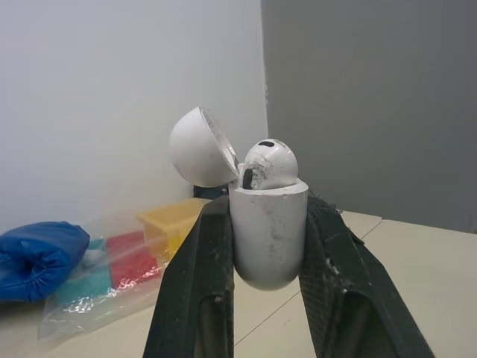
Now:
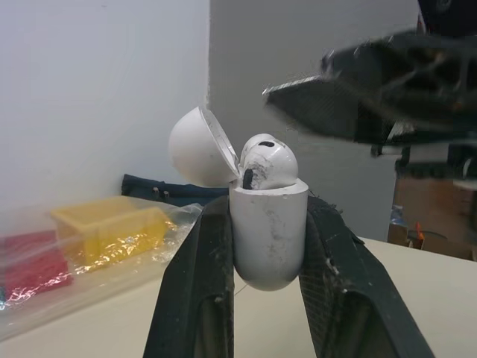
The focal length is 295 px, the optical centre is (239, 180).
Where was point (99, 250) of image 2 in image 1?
hidden
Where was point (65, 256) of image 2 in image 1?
[154, 253]
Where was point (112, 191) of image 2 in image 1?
[186, 194]
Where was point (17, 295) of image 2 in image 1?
[124, 285]
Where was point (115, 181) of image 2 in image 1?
[187, 185]
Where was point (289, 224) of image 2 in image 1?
moved
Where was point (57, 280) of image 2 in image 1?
[151, 272]
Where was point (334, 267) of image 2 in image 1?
on the gripper
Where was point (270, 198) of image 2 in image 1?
moved
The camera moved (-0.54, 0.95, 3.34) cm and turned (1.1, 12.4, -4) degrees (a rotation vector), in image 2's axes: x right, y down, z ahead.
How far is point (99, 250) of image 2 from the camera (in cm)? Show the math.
Match in image 1: hidden, so can't triangulate
Depth: about 41.8 cm
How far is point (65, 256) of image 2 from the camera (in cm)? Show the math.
Match in image 1: (154, 253)
Lens distortion: small
With the camera's turn undone = (154, 253) rotated by (-1.1, -12.4, 4) degrees = (73, 257)
Parallax in x = 73 - 65 = 8 px, too small to triangulate
Depth: about 38.4 cm
